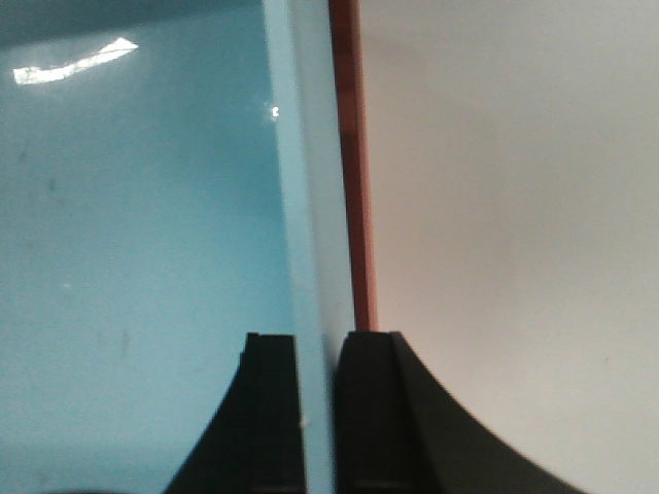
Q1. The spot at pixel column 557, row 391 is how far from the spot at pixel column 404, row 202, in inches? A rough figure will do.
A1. Looks like 5 inches.

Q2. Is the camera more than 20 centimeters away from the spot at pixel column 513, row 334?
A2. Yes.

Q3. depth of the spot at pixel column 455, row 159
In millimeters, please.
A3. 266 millimeters from the camera.

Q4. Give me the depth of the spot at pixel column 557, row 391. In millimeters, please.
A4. Around 275 millimeters.

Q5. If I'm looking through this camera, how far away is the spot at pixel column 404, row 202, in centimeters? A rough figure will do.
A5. About 27 centimeters from the camera.

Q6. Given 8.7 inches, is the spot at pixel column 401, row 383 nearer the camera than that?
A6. Yes.

